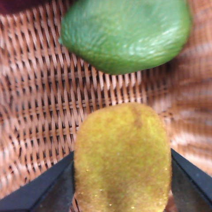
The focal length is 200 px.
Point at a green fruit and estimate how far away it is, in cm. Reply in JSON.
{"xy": [125, 33], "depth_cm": 12.0}
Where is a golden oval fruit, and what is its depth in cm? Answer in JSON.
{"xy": [122, 158], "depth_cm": 9.3}
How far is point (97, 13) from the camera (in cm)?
11.9
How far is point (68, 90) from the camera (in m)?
0.169
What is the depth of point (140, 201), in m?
0.092
